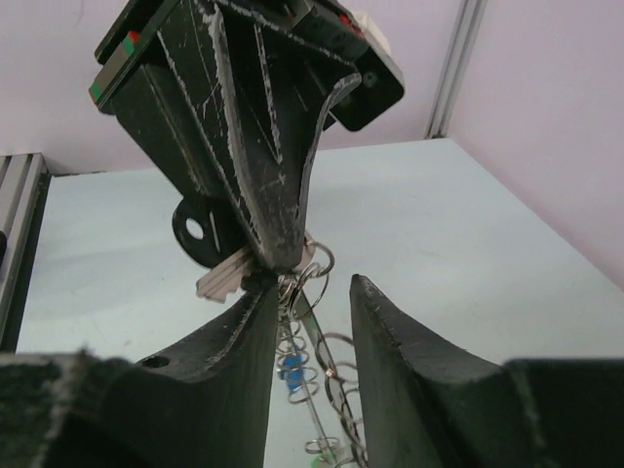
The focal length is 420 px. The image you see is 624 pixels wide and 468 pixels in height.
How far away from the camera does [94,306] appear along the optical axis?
18.00 inches

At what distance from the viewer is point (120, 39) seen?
5.44 inches

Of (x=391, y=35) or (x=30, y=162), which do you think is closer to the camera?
(x=30, y=162)

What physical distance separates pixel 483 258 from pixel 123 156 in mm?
599

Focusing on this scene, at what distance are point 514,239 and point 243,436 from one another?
0.617m

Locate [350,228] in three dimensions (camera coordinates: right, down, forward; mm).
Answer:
(54, -8, 593)

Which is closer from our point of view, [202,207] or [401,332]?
[401,332]

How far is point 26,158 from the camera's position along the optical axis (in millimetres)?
658

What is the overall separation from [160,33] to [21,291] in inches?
18.13

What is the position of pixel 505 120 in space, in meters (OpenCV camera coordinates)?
(0.328, -0.193, 0.705)

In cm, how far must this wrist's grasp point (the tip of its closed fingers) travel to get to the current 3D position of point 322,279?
37.0

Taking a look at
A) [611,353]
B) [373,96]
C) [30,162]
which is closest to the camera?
[373,96]

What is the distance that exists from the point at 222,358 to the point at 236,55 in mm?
99

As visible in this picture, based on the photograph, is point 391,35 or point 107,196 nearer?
point 107,196

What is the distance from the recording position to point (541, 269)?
56.1 centimetres

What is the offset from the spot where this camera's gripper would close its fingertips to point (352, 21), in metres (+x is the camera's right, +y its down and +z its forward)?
(0.017, -0.113, 0.039)

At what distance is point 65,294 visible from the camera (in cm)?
46.7

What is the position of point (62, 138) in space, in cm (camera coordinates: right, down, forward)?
(-39.8, -15.2, 66.9)

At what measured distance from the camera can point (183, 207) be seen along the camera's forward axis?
4.63 inches

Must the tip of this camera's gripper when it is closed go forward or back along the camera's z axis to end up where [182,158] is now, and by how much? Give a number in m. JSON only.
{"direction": "back", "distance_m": 0.023}

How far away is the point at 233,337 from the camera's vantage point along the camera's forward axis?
0.087 meters

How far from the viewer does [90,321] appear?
1.452 feet

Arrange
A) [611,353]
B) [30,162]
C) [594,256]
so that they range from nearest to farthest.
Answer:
[611,353], [594,256], [30,162]

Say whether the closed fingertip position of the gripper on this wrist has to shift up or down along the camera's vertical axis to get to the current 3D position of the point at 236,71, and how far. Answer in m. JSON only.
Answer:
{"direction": "up", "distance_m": 0.070}

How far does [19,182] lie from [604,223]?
0.830 metres

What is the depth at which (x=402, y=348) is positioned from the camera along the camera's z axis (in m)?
0.081
